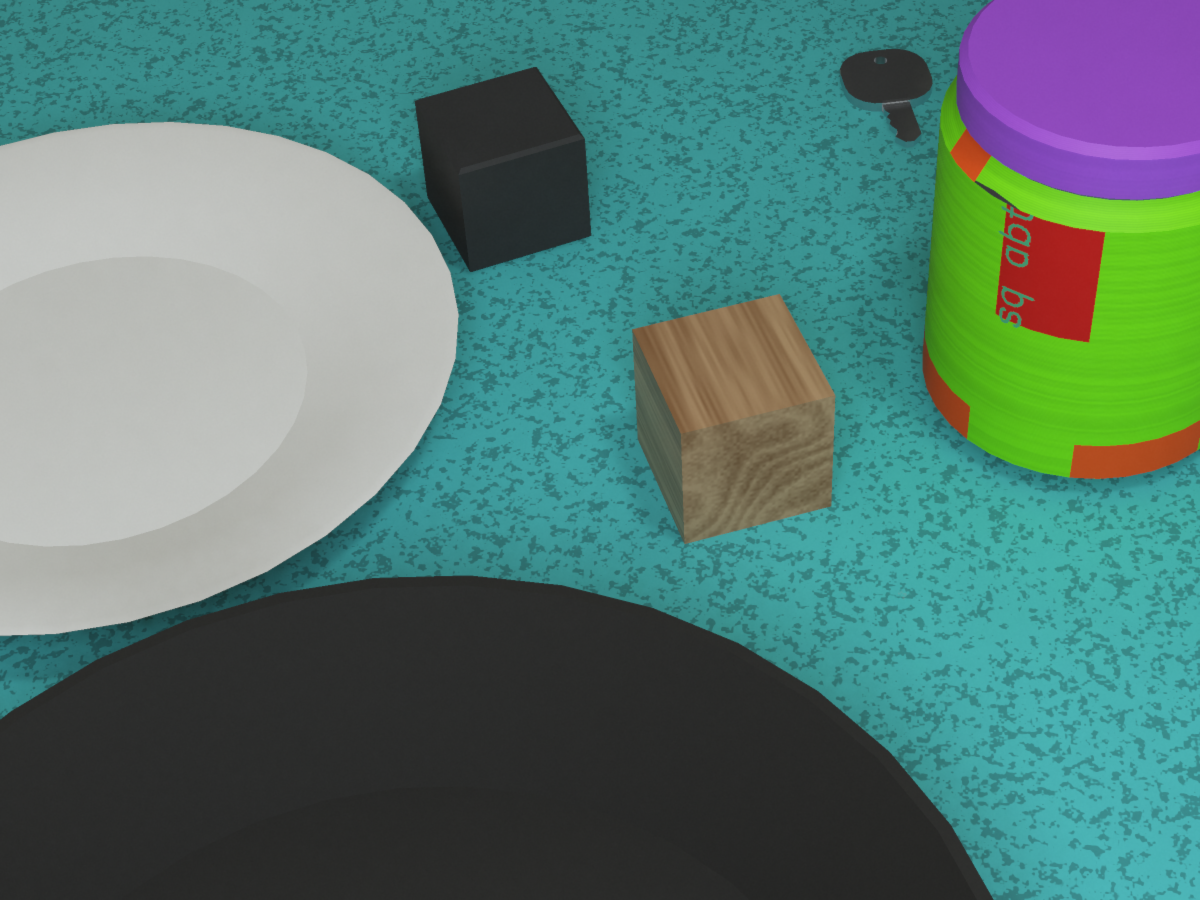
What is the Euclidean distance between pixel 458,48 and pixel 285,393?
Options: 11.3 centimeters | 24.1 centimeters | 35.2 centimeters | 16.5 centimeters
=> 16.5 centimeters
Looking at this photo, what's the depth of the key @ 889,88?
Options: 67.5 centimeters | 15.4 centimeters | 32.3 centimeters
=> 67.5 centimeters
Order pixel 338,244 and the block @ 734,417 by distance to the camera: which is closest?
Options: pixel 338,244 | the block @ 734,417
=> the block @ 734,417
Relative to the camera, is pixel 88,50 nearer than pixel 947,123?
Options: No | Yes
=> No
